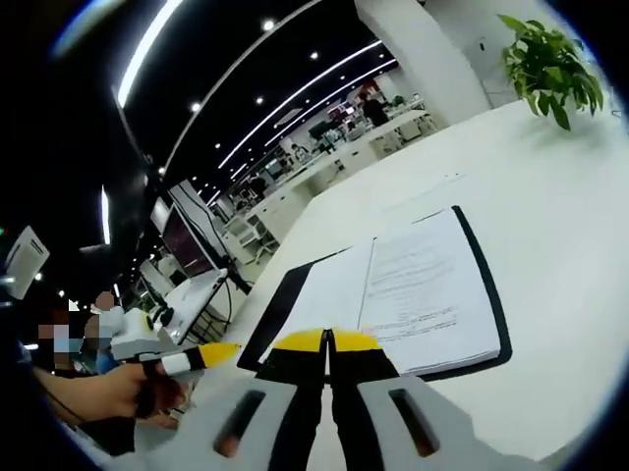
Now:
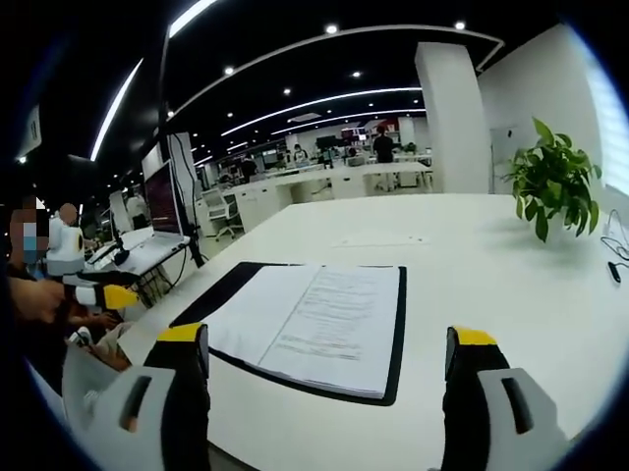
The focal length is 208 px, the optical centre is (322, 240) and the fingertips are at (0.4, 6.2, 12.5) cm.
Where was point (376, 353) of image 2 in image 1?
[473, 308]
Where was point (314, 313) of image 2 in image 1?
[386, 291]
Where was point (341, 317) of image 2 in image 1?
[417, 283]
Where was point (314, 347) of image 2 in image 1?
[402, 329]
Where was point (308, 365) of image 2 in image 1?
[405, 351]
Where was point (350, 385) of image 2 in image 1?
[461, 356]
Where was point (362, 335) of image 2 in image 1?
[448, 293]
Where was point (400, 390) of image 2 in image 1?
[513, 337]
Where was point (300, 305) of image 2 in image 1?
[368, 288]
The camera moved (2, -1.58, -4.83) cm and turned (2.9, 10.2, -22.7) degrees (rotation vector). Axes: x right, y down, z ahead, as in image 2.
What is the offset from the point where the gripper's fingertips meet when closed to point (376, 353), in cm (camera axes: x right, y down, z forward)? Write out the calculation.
Match in image 1: (473, 308)
Lens distortion: too large to triangulate
Estimated depth ≈ 25.0 cm
Right of the camera ≈ 7.5 cm
Down from the camera ≈ 15.6 cm
Offset = (right, down, depth) - fingertips = (7.5, 15.6, 25.0) - (0.4, 6.2, 12.5) = (7.1, 9.4, 12.5) cm
Between the fingers? no
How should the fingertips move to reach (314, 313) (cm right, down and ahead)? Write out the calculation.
Match in image 1: (386, 291)
Lens distortion: small
Corrected for the turn = (386, 291) rotated by (-2.9, -10.2, 22.7) degrees = (323, 314)
Parallax in x = 323 - 314 = 9 px, too small to triangulate
Estimated depth ≈ 35.5 cm
Right of the camera ≈ -1.5 cm
Down from the camera ≈ 13.0 cm
Offset = (right, down, depth) - fingertips = (-1.5, 13.0, 35.5) - (0.4, 6.2, 12.5) = (-1.9, 6.8, 23.0) cm
Between the fingers? no
